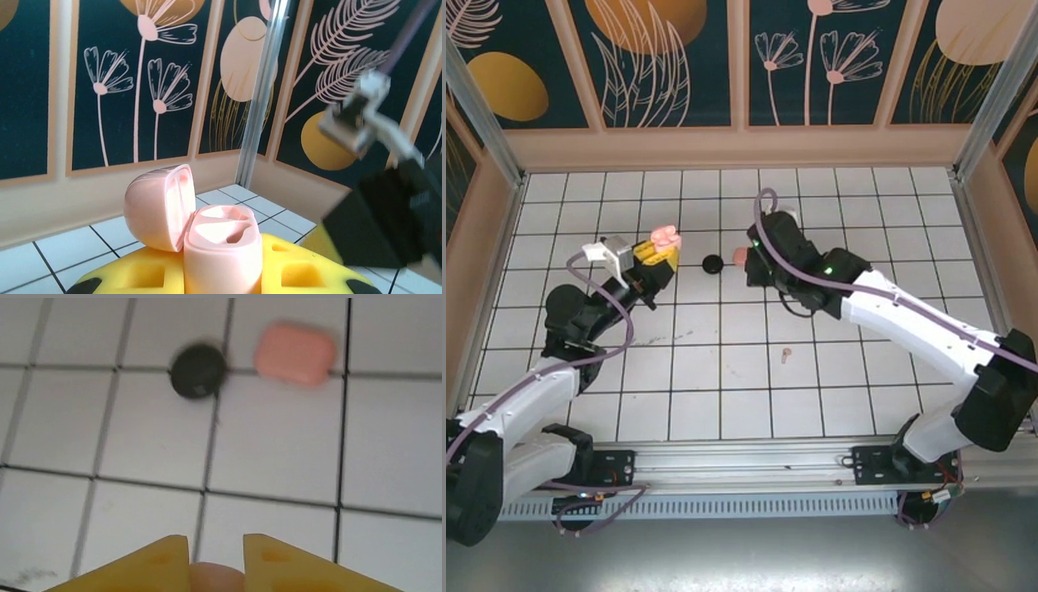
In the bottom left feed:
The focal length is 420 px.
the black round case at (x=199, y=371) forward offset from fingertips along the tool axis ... 25 cm
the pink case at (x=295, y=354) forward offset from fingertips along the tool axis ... 23 cm
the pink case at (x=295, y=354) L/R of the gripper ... right
